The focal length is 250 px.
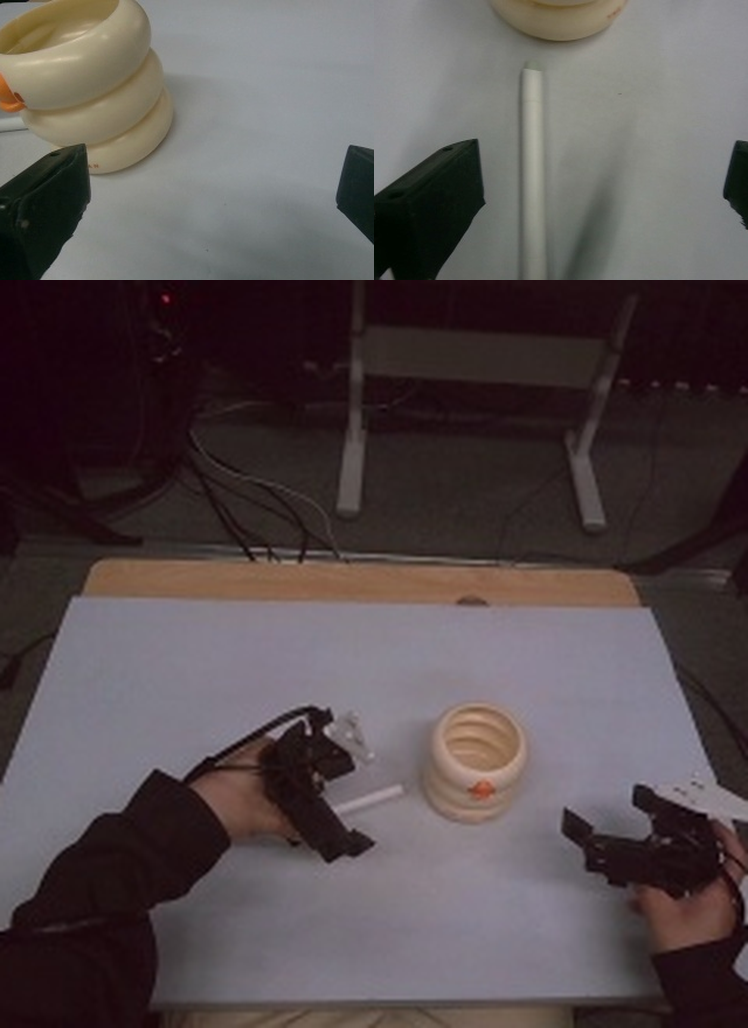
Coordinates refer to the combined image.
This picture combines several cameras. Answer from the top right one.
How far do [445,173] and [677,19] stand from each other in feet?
0.645

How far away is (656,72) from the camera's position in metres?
0.177

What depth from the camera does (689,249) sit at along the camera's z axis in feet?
0.490

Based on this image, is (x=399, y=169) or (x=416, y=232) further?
(x=399, y=169)

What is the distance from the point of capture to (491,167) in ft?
0.531

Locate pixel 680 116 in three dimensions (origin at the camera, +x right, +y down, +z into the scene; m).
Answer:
(0.083, -0.017, 0.170)

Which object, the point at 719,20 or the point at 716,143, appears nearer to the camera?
the point at 716,143

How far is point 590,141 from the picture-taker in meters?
0.165

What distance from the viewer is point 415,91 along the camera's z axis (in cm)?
17.4

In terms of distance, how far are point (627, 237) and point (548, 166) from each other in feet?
0.215

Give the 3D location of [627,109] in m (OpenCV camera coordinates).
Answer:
(0.046, -0.021, 0.171)

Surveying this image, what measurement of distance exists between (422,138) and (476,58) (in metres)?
0.064

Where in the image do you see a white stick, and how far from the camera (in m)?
[532,175], 0.151 m

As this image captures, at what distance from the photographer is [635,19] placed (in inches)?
7.39

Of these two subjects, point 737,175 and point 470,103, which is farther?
point 470,103

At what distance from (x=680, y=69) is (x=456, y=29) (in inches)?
6.47

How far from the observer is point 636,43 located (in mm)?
183

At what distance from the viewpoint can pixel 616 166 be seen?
162 mm
